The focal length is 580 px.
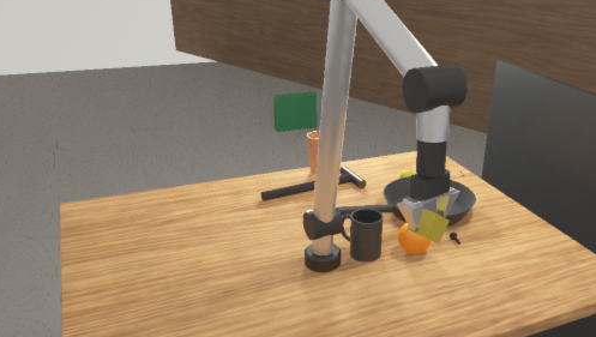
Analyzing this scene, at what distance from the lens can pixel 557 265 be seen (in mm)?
1222

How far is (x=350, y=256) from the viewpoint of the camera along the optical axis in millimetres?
1285

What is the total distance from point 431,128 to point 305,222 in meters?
0.50

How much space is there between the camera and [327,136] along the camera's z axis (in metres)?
1.08

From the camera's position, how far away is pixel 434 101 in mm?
756

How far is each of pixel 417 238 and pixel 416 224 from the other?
0.44 metres

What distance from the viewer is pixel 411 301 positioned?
112.3cm

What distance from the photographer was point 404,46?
809 millimetres

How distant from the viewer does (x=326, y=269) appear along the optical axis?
122.2 centimetres

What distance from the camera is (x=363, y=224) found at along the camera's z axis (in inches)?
48.24

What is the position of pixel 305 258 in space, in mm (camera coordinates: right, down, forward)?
(17, 193, 1243)

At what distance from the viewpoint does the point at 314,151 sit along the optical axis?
167.5cm

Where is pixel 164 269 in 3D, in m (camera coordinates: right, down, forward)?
(-0.277, 0.214, 1.262)

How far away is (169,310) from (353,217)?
0.42 meters

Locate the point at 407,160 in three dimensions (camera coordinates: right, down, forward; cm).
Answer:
(34.3, -2.7, 179.7)

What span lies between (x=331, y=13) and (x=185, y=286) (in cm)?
61.3
